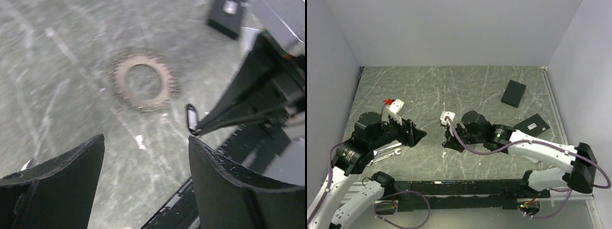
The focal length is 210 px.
Camera-to-pixel x=187, y=209 range?
(A) 0.242 metres (B) 0.403 metres (C) 0.145 metres (D) 0.672 metres
(B) 0.403 metres

Please report the distance between the lens and pixel x=100, y=14.
(A) 0.227 metres (B) 1.004 metres (C) 2.108 metres (D) 0.478 metres
(D) 0.478 metres

Need the camera-distance difference: pixel x=243, y=148 minus pixel x=277, y=38.
(A) 0.175 metres (B) 0.362 metres
(B) 0.362 metres

For pixel x=211, y=80 and pixel x=263, y=75, whose distance to the camera is larger?
(A) pixel x=263, y=75 (B) pixel x=211, y=80
(B) pixel x=211, y=80

Quick one: depth of pixel x=167, y=59?
(A) 0.239 metres (B) 0.494 metres
(B) 0.494 metres

distance pixel x=243, y=148 and pixel x=187, y=209
(A) 0.196 metres (B) 0.315 metres (C) 0.122 metres (D) 0.506 metres
(A) 0.196 metres

